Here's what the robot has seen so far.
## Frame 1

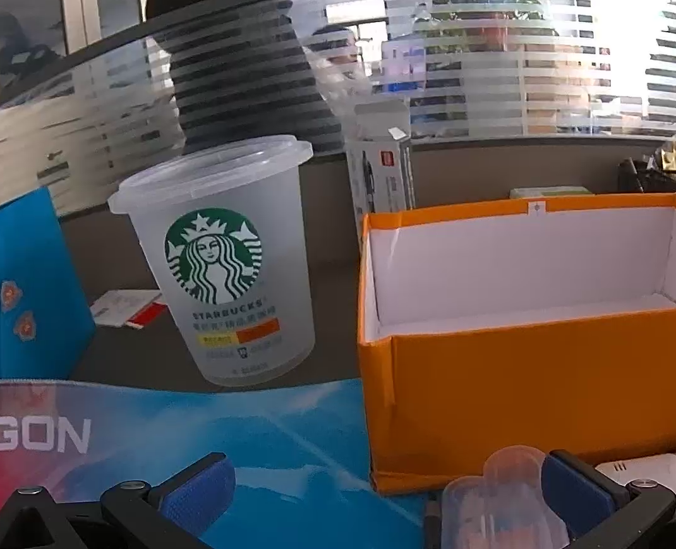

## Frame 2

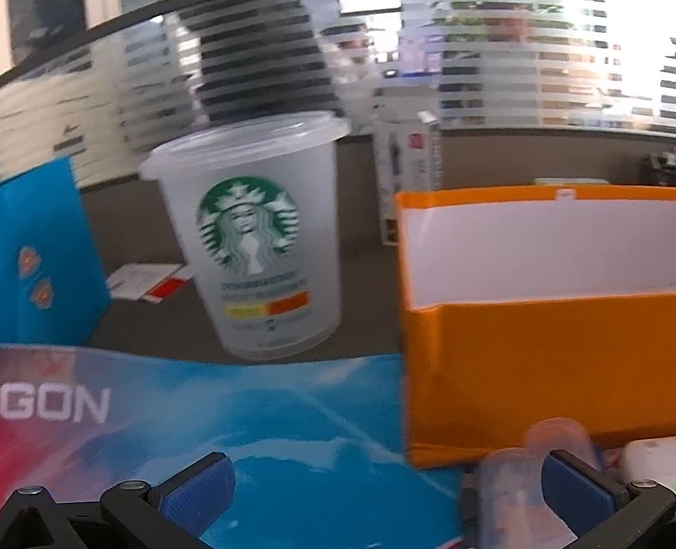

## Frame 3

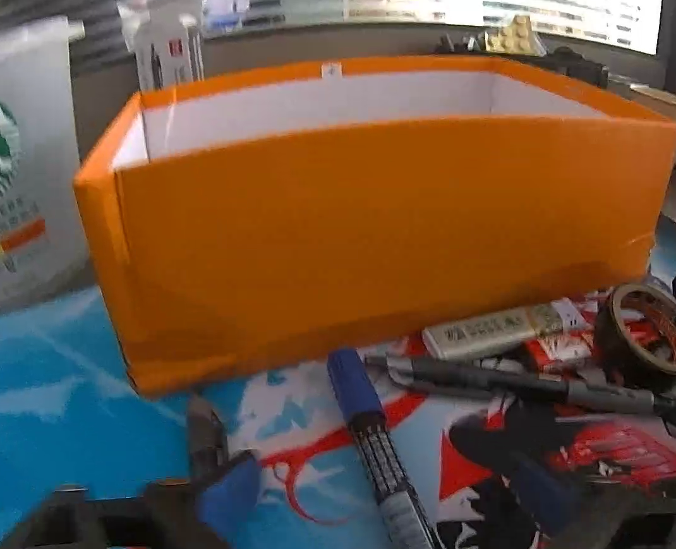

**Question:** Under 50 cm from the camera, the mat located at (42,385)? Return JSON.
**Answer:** {"result": true}

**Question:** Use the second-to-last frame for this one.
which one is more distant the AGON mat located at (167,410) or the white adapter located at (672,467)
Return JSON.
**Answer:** {"result": "AGON mat"}

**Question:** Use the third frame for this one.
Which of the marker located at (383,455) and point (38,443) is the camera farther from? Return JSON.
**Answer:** {"result": "point (38,443)"}

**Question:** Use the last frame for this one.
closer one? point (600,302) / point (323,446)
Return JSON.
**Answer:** {"result": "point (323,446)"}

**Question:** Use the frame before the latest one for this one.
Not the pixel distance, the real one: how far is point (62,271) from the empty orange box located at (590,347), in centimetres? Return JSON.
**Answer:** {"result_cm": 46.7}

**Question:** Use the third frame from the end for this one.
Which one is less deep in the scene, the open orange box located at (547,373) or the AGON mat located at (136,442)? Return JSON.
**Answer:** {"result": "open orange box"}

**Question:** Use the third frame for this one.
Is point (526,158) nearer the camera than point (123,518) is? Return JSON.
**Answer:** {"result": false}

